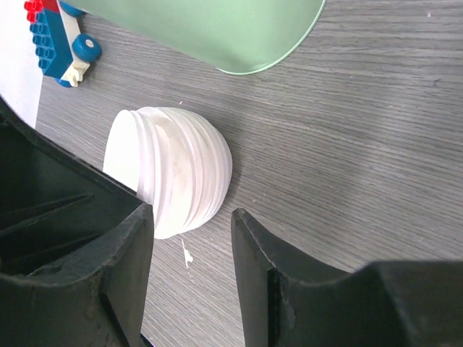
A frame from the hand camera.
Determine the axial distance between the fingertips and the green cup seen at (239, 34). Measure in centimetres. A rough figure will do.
9
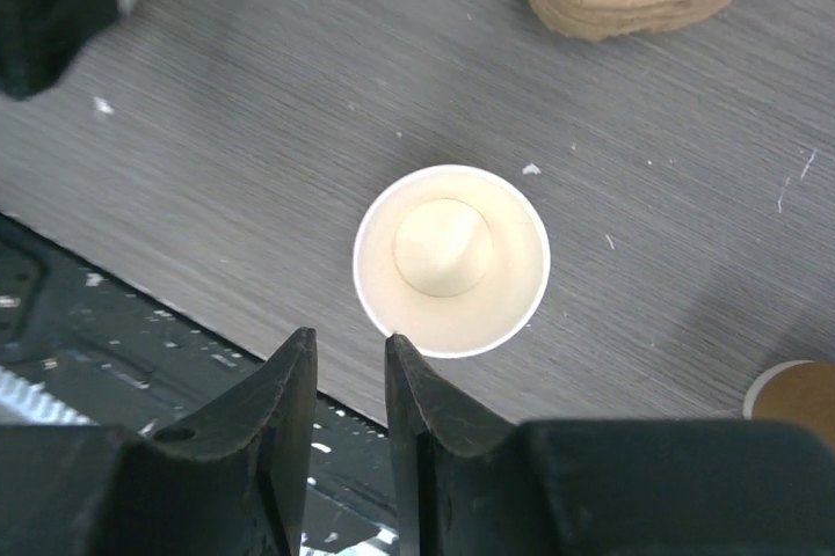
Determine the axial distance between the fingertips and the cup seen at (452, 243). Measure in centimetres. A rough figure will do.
14
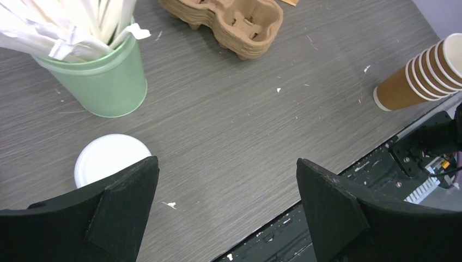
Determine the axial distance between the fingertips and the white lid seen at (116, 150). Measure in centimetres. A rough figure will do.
9
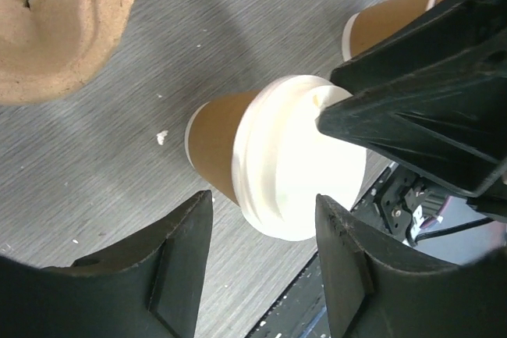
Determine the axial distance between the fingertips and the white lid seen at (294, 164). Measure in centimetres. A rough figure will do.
2
